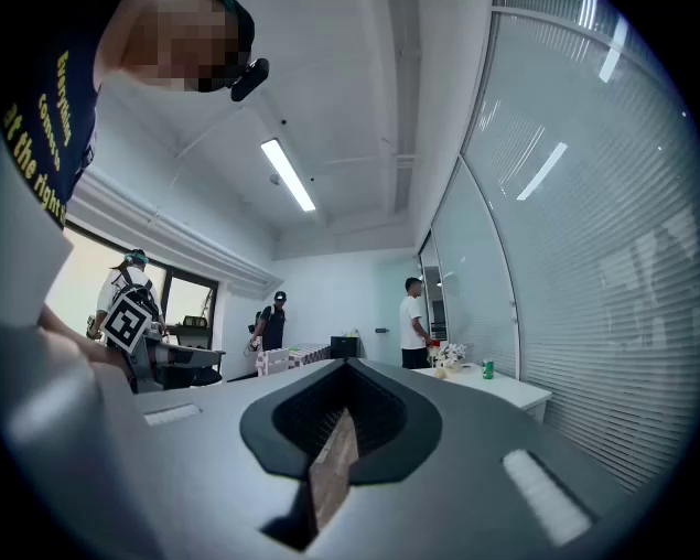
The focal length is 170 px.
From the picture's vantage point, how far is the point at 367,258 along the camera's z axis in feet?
10.37

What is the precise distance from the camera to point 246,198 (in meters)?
2.65

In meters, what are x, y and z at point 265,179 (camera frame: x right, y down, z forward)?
(-1.435, -1.702, 2.375)

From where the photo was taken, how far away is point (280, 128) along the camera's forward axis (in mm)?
1595

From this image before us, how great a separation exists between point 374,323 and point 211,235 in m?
3.07

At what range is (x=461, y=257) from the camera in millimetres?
1370

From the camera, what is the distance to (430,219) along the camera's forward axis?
199.8 centimetres

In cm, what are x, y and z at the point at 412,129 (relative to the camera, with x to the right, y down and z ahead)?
(89.1, -212.6, 178.1)

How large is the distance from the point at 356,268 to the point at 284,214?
1.93m

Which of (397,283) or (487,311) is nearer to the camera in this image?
(487,311)

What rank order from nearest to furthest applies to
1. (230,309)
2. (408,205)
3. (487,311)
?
(487,311) < (230,309) < (408,205)

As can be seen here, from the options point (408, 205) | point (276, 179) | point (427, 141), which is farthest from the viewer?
point (408, 205)

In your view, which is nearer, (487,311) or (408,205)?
(487,311)

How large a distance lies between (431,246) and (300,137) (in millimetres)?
2647

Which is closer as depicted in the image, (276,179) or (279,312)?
(276,179)

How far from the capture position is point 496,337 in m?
0.88

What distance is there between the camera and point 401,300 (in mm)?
2835

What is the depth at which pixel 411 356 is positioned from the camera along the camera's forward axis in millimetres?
1999

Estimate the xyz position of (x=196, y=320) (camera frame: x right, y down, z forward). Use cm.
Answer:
(-231.6, 61.9, 195.9)

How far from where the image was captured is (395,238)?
3.25 meters

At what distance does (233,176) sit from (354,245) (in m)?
2.59

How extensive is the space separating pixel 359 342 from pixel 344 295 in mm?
877

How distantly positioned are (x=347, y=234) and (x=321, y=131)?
6.589 ft
